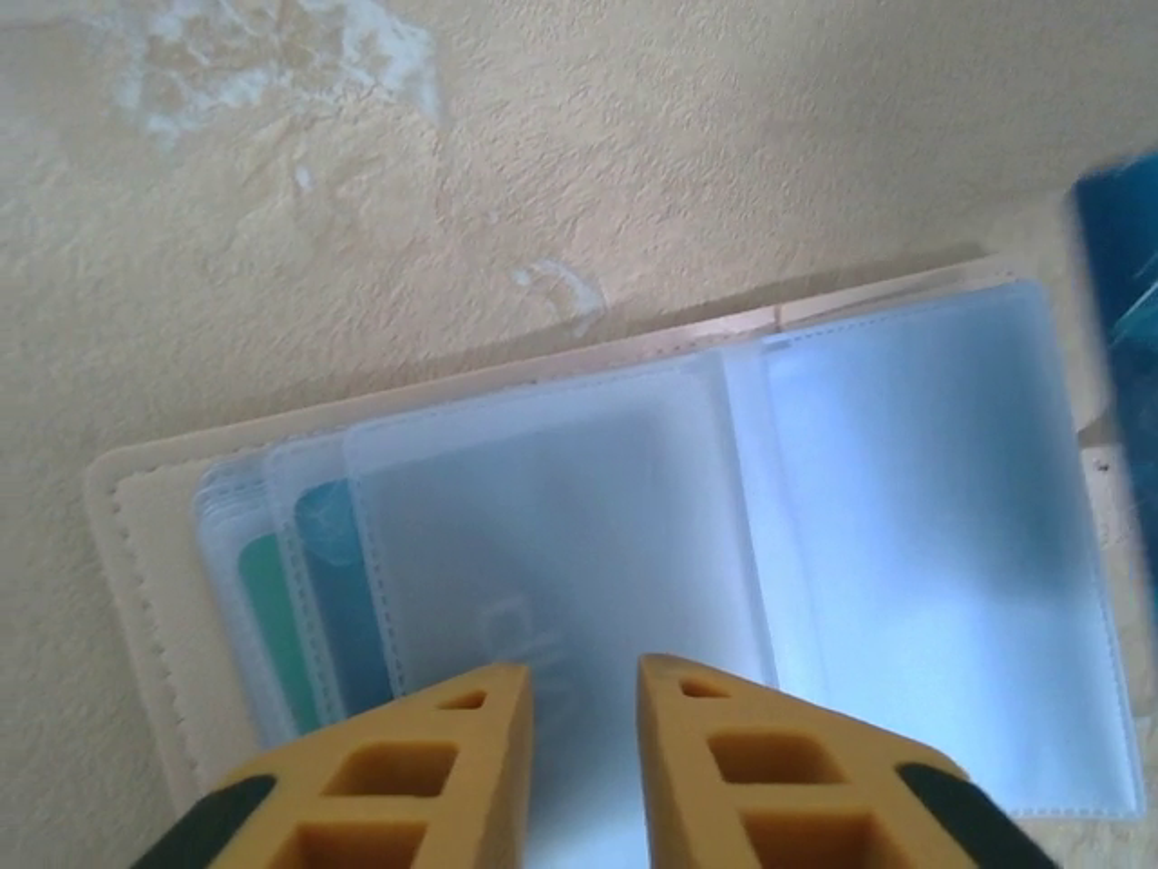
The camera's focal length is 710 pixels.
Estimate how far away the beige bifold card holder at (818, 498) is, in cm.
11.2
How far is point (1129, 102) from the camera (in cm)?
15.2
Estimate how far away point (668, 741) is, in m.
0.068
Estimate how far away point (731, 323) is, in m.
0.119
